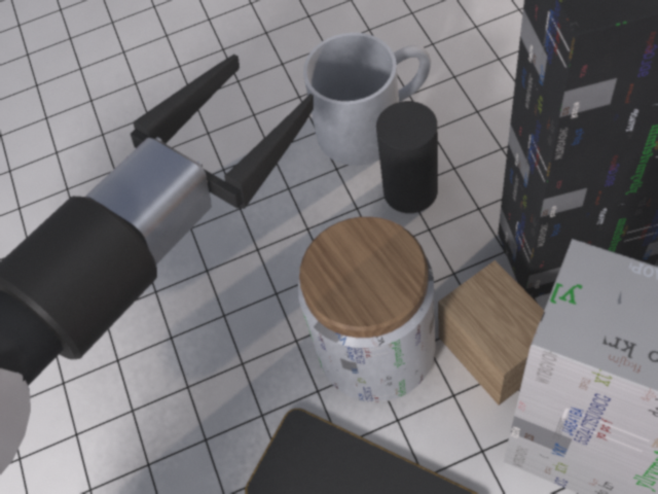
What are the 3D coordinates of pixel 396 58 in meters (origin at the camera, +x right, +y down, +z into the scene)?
(0.055, -0.154, 0.681)

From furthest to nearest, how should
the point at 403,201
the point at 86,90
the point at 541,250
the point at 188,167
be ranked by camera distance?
the point at 86,90
the point at 403,201
the point at 541,250
the point at 188,167

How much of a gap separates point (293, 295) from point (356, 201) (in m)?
0.100

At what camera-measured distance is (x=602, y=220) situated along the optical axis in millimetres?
558

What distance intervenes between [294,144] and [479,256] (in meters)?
0.195

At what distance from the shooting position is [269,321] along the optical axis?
65.7cm

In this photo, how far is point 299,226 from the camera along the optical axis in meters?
0.697

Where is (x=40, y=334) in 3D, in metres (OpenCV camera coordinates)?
(-0.162, 0.049, 0.468)

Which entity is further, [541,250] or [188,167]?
[541,250]

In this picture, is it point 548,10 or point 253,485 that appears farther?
point 253,485

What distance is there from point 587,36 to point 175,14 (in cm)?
53.8

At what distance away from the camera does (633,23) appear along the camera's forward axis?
395 mm

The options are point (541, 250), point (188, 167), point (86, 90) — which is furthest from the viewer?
point (86, 90)

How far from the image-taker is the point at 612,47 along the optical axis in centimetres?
40.7

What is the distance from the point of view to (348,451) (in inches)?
23.24

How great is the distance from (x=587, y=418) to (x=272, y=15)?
52.8cm

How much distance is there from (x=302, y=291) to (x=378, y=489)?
156 millimetres

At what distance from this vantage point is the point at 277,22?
816mm

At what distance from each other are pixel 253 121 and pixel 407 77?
0.480 feet

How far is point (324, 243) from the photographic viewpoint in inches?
21.15

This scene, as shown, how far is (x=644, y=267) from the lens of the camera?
1.361 feet

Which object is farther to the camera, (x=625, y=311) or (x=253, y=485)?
(x=253, y=485)

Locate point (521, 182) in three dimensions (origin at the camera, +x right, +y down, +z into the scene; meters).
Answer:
(0.129, -0.043, 0.557)
